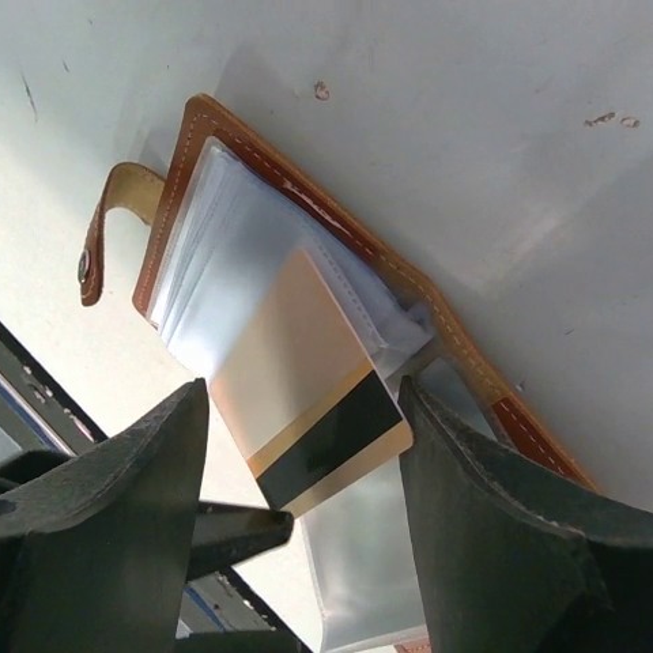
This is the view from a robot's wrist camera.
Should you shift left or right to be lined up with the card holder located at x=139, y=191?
left
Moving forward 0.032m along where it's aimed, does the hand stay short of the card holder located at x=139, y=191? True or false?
true
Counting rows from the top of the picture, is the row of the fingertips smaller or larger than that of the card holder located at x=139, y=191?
larger
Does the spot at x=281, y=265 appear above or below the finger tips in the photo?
above
